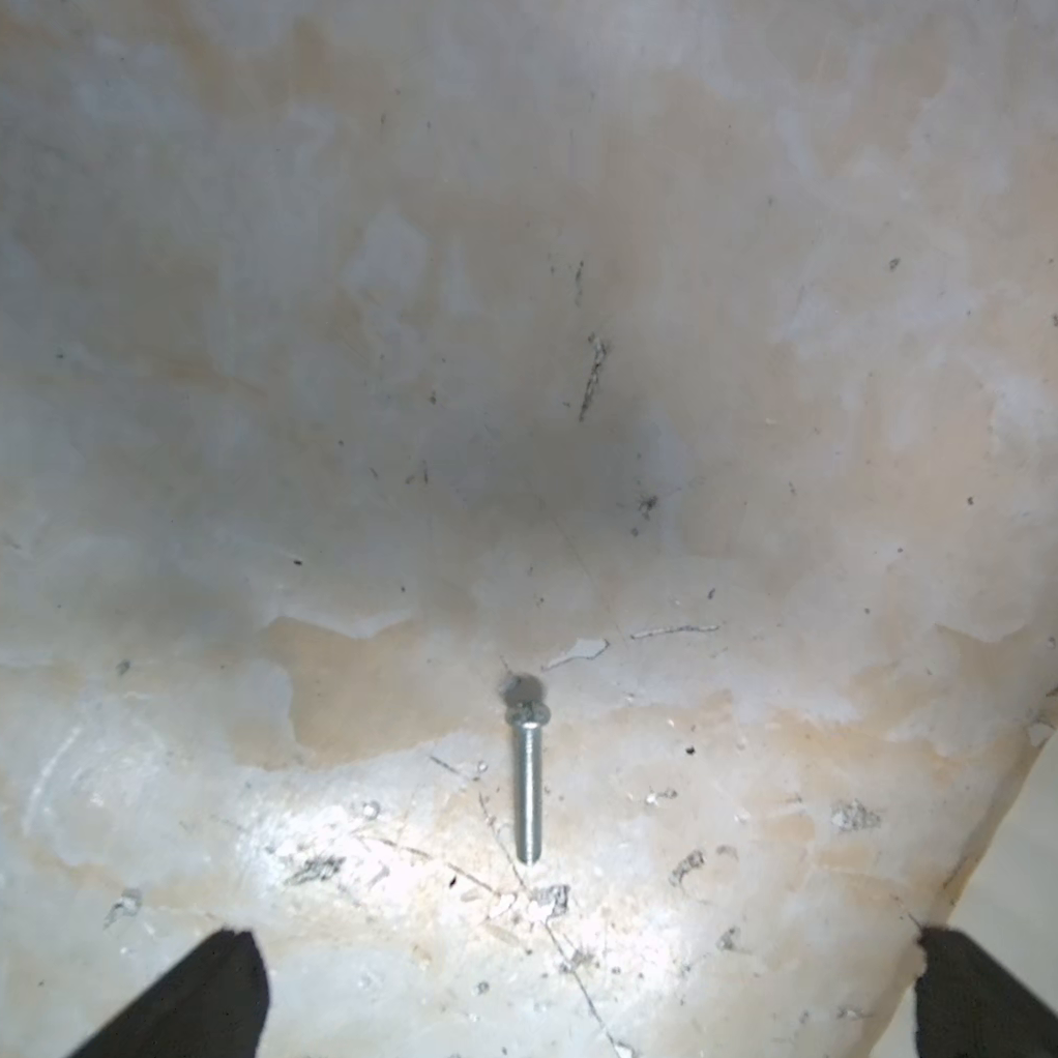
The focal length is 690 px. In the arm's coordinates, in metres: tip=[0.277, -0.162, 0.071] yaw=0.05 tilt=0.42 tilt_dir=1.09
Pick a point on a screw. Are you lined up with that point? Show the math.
Screw: at (525, 715)
Where the gripper would land: (545, 787)
Offset right in the image: about -0.004 m
Offset up in the image: about 0.016 m
Image right, in the arm's axes = (cos(yaw), sin(yaw)) = (cos(0.05), sin(0.05)) = (0.999, 0.050)
Image up, in the arm's axes = (-sin(yaw), cos(yaw)) = (-0.050, 0.999)
Move = offset right * image right + offset up * image up = -0.004 * (0.999, 0.050) + 0.016 * (-0.050, 0.999) = (-0.005, 0.016) m
Target = tip + move = (0.277, -0.162) + (-0.005, 0.016) = (0.272, -0.146) m
Length of the move = sqrt((-0.005)^2 + 0.016^2) = 0.017 m
Lined up (within 0.02 m)? 0.017 < 0.02, so yes
